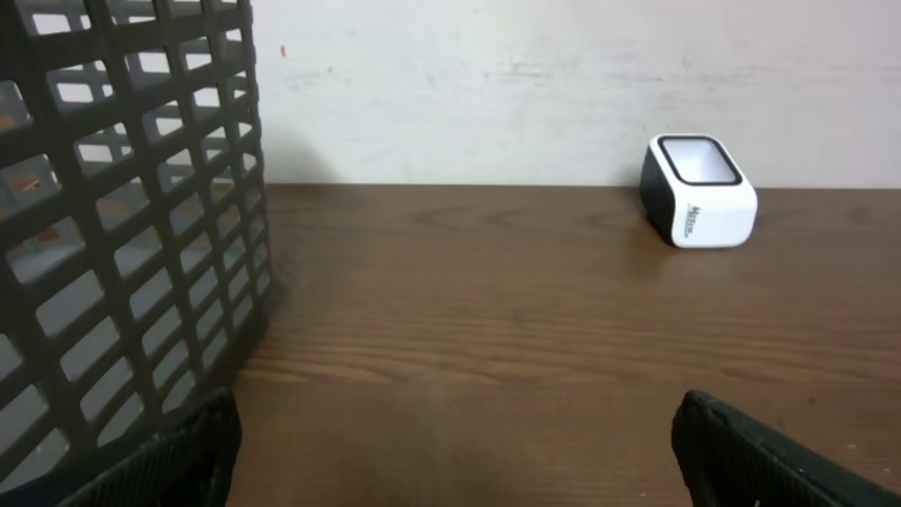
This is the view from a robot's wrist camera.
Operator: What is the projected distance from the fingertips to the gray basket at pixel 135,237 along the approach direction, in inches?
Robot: 4.3 inches
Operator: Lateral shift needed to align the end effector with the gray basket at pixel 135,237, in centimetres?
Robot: 13.7 centimetres left
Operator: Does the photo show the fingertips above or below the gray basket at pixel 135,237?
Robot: below
